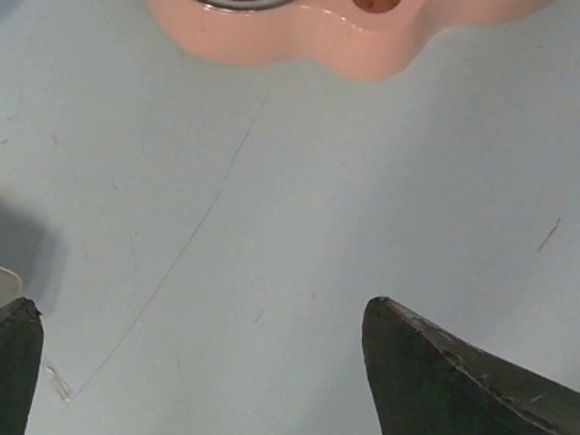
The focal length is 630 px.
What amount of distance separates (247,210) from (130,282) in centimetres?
9.5

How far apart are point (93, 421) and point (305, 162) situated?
8.96 inches

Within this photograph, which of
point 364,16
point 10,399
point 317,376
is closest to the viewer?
point 10,399

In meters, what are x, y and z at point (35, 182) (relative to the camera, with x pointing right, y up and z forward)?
(-0.179, 0.025, 0.422)

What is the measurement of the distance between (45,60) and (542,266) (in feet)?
1.20

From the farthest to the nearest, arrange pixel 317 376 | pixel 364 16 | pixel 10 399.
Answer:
pixel 317 376 → pixel 364 16 → pixel 10 399

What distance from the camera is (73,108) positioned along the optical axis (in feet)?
1.40

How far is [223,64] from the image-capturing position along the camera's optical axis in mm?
433

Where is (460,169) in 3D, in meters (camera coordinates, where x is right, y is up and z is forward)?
(0.110, 0.031, 0.433)

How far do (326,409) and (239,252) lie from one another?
11.8cm

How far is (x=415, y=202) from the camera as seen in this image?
0.43m

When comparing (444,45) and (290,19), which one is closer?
(290,19)

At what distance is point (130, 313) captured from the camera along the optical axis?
416 mm

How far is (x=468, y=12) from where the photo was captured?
0.42 metres

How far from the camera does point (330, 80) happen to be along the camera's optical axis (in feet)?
1.43

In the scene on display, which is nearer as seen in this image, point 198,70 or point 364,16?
point 364,16

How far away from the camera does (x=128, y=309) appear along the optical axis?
0.42 meters

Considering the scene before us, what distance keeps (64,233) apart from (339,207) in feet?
0.62

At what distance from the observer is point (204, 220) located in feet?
1.39

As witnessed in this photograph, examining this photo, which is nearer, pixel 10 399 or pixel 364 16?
pixel 10 399

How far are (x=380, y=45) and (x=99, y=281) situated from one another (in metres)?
0.24

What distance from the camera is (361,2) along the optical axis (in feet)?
1.32

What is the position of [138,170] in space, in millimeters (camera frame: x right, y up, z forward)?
(-105, 32, 425)
